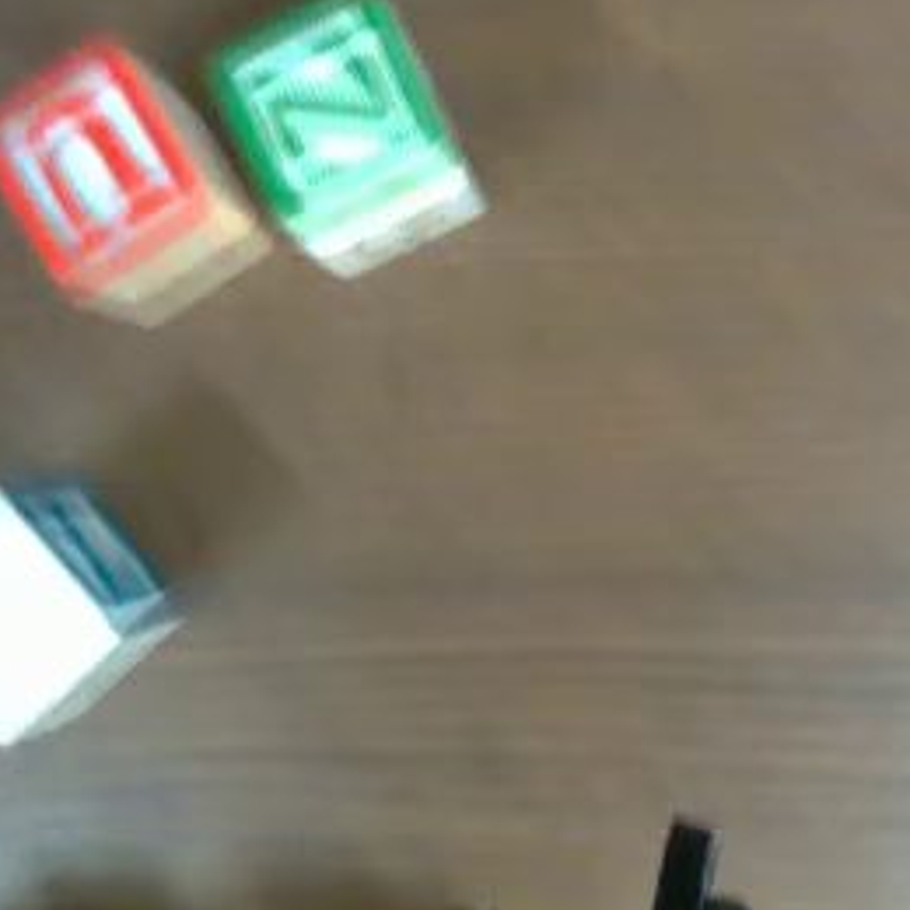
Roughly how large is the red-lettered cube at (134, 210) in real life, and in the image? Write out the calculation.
Real size ≈ 4.7 cm
Edge pixels: (46, 73), (191, 300)
Apparent size = √((191 - 46)² + (300 - 73)²) = 269 px
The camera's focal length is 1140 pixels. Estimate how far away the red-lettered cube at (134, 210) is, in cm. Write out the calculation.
Distance from the camera = focal length × real size / apparent size = 1140 × 4.7 / 269 = 19.9 cm
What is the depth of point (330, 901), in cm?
22.5
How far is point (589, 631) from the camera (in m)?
0.216
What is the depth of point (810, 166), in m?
0.205
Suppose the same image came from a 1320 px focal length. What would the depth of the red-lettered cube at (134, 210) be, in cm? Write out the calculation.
Distance from the camera = focal length × real size / apparent size = 1320 × 4.7 / 269 = 23.1 cm
